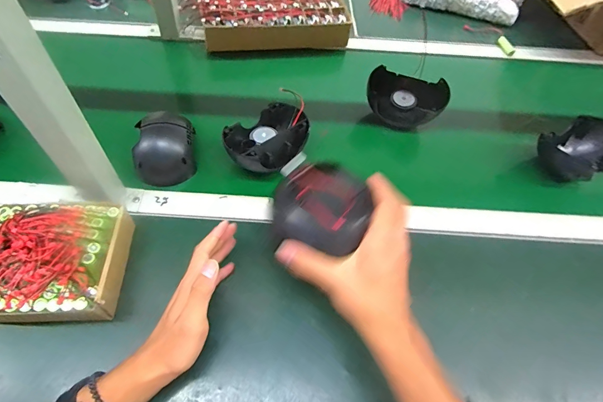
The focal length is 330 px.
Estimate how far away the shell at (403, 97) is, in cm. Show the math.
Edges: (366, 97), (450, 97)
Real size ≈ 14.3 cm
Size in pixels = 450 - 366 = 84 px
Distance from the camera = focal length × real size / size in pixels = 330 × 14.3 / 84 = 56.2 cm
